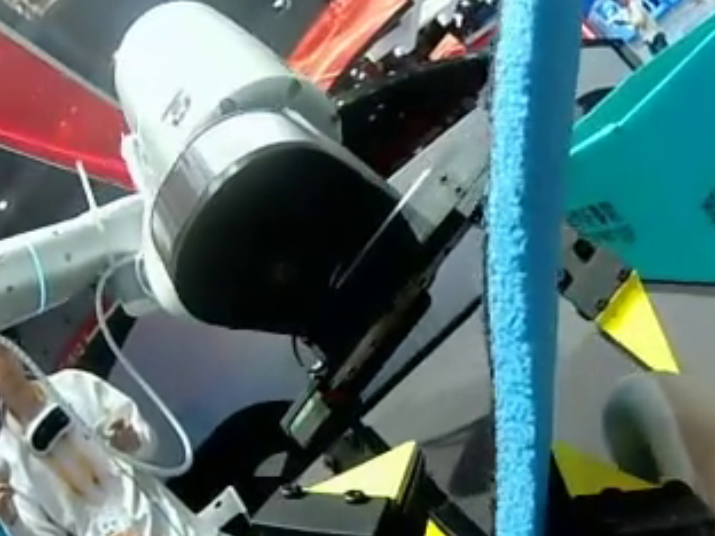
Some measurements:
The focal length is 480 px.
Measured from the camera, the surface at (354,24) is 6.31 m away.
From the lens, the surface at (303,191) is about 0.15 m away.
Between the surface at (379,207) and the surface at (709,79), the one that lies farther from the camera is the surface at (709,79).
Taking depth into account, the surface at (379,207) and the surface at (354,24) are 7.02 m apart.
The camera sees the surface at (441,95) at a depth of 2.56 m.
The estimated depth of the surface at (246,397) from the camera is 2.59 m.
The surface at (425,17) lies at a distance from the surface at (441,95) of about 4.89 m.
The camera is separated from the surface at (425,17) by 6.56 m.
